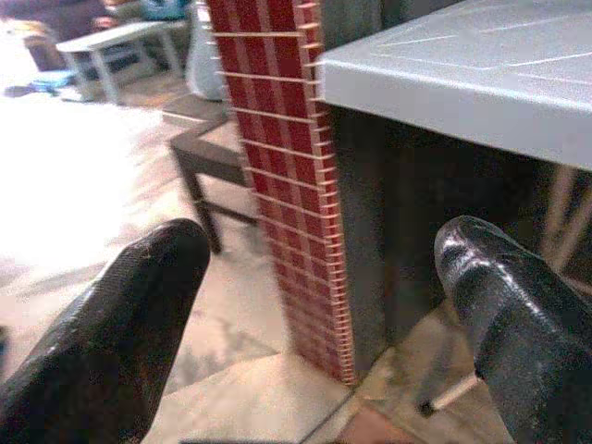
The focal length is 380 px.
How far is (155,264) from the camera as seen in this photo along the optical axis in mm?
71

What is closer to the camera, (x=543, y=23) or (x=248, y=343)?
(x=543, y=23)

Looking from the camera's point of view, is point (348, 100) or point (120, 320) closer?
point (120, 320)

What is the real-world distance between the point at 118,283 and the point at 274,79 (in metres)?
0.41

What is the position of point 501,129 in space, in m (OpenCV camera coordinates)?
(0.144, -0.065, 0.266)

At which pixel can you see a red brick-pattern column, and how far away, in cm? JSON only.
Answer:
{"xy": [286, 175], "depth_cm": 53.4}

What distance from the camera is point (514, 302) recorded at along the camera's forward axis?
2.69 inches

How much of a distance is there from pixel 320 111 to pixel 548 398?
399mm

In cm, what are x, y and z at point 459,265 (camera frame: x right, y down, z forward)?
(3.7, 1.0, 8.7)

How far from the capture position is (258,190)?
605 mm

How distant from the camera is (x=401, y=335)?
88.8 cm

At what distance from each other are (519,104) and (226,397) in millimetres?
843

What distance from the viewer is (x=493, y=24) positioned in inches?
15.32

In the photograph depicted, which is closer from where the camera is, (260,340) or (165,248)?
(165,248)

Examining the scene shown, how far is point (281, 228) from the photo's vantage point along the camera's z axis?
63.0 cm

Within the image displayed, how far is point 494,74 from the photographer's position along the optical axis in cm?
28.1

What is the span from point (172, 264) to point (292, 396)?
0.86 meters

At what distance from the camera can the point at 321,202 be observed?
518 millimetres
